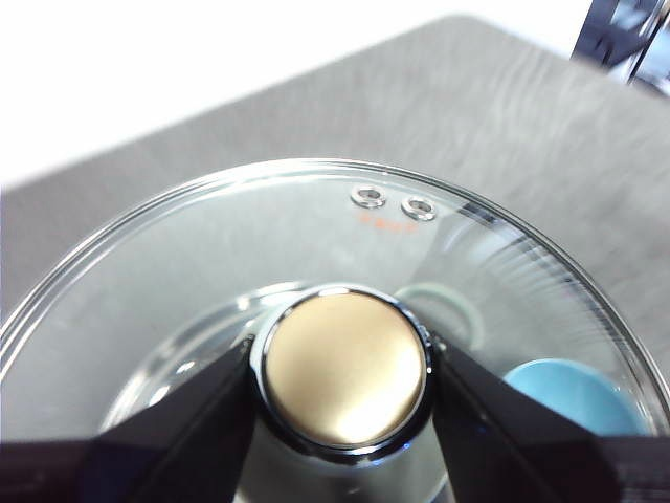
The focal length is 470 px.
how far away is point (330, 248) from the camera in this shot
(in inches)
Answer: Maybe 8.4 in.
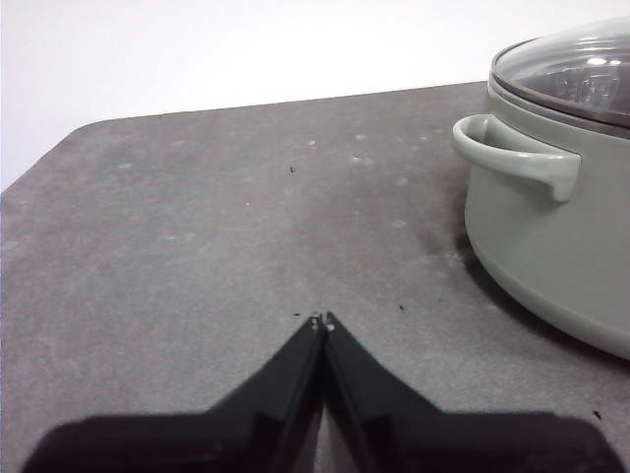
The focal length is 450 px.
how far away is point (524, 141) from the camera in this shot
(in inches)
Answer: Maybe 9.1 in.
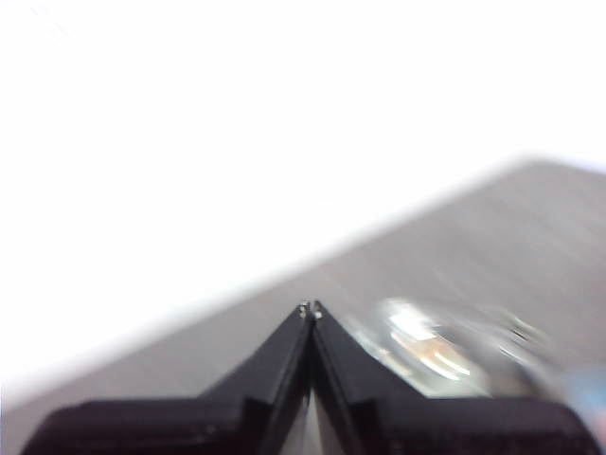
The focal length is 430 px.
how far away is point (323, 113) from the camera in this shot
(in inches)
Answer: Maybe 33.4 in.
